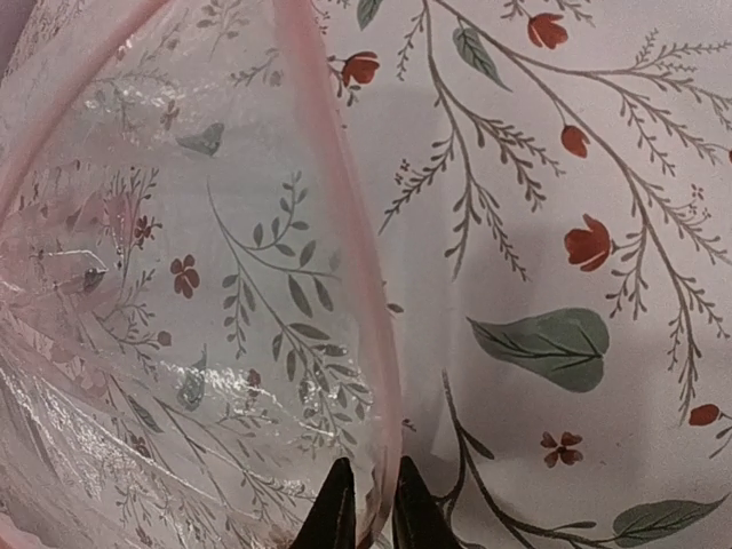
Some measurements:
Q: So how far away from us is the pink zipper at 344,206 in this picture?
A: Maybe 4.1 inches.
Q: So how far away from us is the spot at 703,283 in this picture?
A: Maybe 2.6 inches.
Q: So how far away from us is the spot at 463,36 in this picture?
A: Maybe 3.5 inches.
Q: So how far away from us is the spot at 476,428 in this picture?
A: Maybe 3.5 inches.
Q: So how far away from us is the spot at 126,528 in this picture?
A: Maybe 6.8 inches.
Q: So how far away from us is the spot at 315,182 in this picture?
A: Maybe 4.3 inches.
